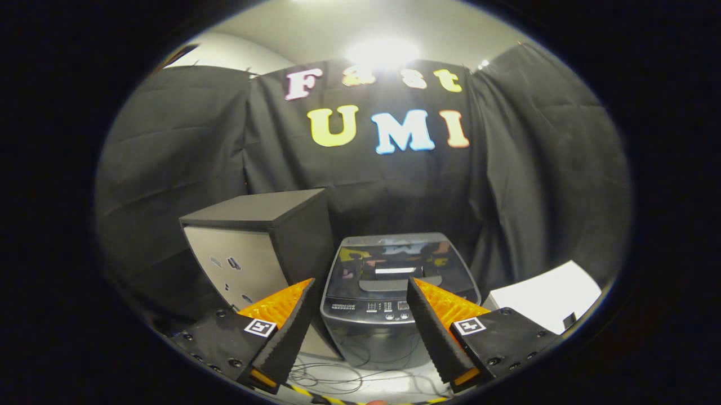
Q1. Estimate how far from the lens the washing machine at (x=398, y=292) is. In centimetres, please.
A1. roughly 36.4 cm

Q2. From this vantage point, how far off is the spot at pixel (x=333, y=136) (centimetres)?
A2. roughly 106.9 cm

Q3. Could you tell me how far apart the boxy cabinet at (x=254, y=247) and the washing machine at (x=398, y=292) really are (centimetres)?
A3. roughly 31.5 cm

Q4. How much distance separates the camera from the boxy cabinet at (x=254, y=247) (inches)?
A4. roughly 11.5 in

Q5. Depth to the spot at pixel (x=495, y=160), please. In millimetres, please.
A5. roughly 872 mm

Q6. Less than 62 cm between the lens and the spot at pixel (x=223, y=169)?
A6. no

